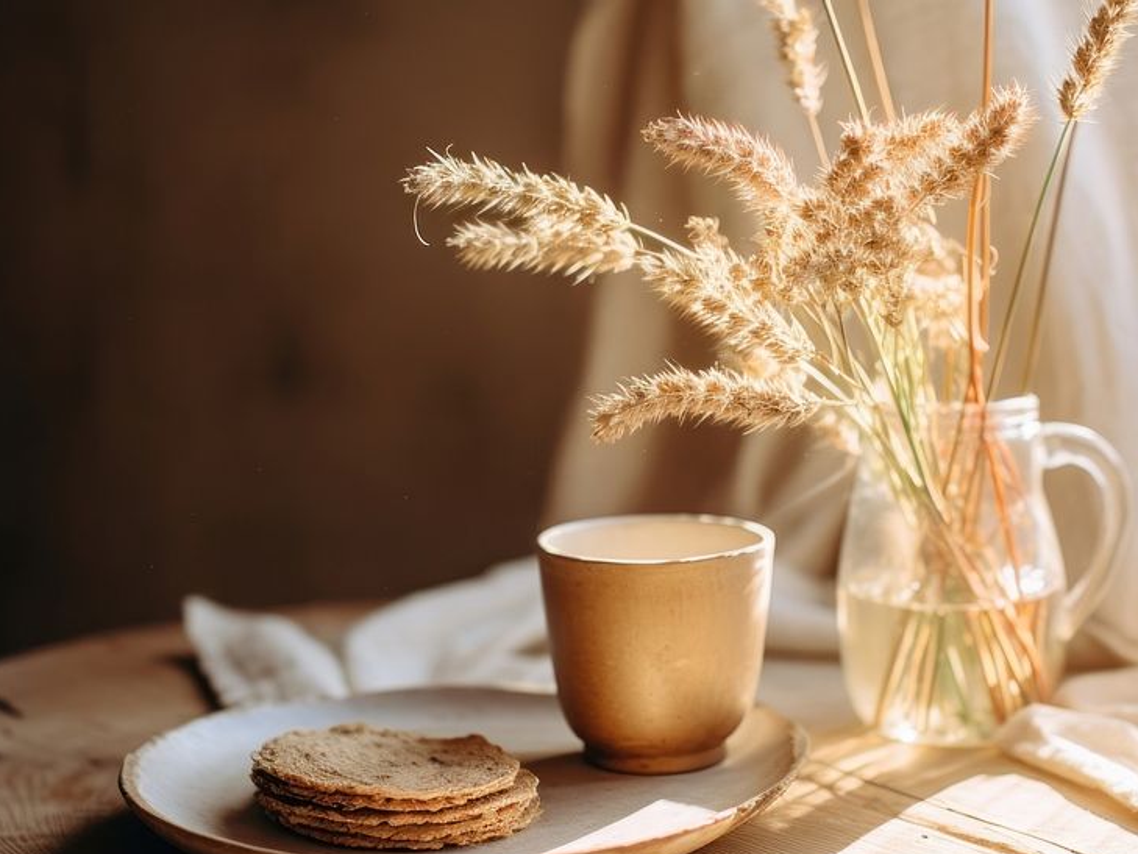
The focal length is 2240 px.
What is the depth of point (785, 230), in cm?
76.5
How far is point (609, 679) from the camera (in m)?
0.79
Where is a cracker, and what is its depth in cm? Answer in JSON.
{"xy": [398, 817], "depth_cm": 71.8}
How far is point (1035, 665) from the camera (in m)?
0.86
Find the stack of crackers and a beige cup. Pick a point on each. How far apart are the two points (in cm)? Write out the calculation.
Stack of crackers: pixel (394, 789), depth ≈ 71.7 cm
Beige cup: pixel (657, 633), depth ≈ 77.7 cm
Difference across the image ≈ 9.8 cm
Depth difference = 77.7 − 71.7 = 6.0 cm
Straight-line distance = √(difference across the image² + depth difference²) = √(9.8² + 6.0²) = 11.5 cm
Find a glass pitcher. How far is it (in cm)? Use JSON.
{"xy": [963, 567], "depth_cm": 83.3}
